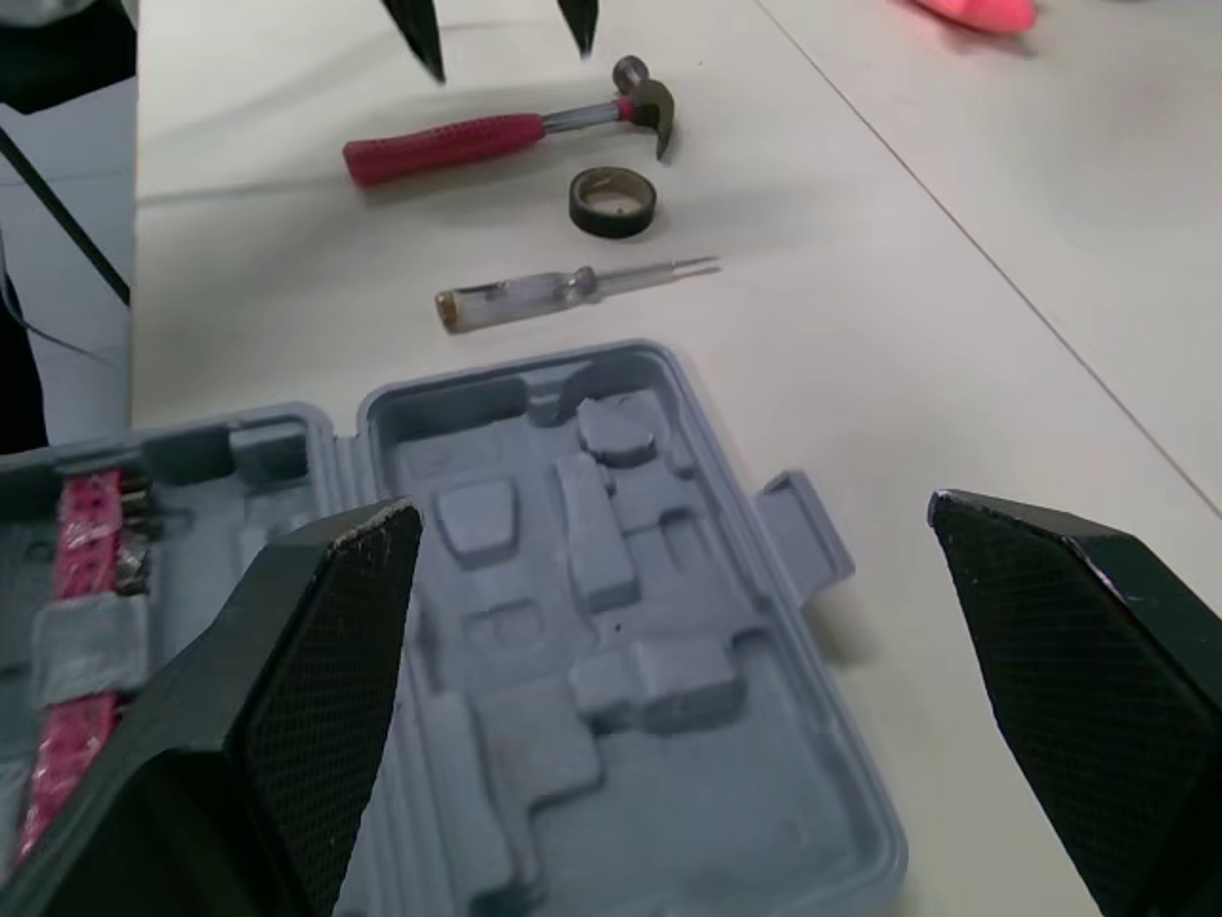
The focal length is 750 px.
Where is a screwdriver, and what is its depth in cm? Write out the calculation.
Position in the image: (537, 295)
Edge pixels: (439, 314), (716, 259)
Apparent size = sqrt((716 - 439)^2 + (314 - 259)^2) = 282 px
Real size ≈ 12.9 cm
Depth = focal length * real size / apparent size = 750 * 12.9 / 282 = 34.3 cm
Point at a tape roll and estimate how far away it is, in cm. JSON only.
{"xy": [600, 186], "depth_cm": 36.2}
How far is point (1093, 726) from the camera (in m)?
0.070
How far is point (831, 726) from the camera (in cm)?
21.0
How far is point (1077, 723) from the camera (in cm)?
7.2
